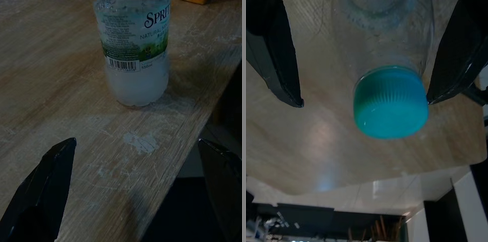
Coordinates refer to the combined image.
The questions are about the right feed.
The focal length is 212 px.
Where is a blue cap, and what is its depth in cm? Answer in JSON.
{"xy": [391, 102], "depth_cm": 8.1}
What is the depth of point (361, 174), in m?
0.638
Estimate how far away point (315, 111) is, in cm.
40.1
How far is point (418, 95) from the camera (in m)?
0.086
